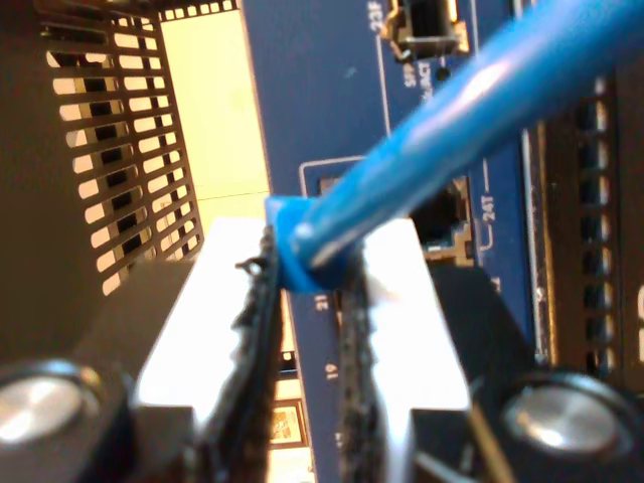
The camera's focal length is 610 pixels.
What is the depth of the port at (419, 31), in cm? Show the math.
True size ≈ 1.2 cm
Opposite edges: (381, 31), (458, 31)
Size in pixels = 458 − 381 = 77 px
Depth = focal length × true size ÷ size in pixels = 610 × 1.2 ÷ 77 = 9.5 cm
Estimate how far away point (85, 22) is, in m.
0.37
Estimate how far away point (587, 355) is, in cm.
10.0
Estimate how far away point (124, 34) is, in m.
0.43
